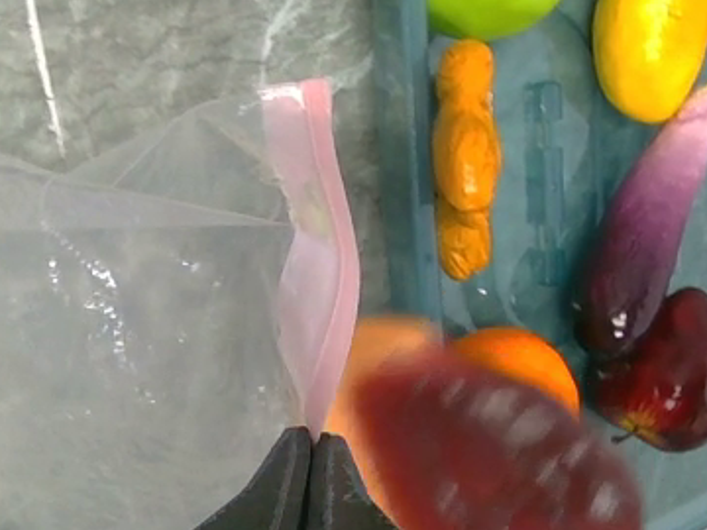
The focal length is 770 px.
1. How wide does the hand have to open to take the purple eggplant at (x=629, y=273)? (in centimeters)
My estimate is 3.8 centimeters.
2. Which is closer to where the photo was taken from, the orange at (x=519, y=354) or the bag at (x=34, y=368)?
The bag, I think.
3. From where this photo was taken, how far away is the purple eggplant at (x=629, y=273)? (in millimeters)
It's about 387 millimeters away.
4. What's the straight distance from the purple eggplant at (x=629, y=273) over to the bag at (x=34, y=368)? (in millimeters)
About 283 millimeters.
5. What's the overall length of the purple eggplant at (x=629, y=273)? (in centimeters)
About 14.4 centimeters.
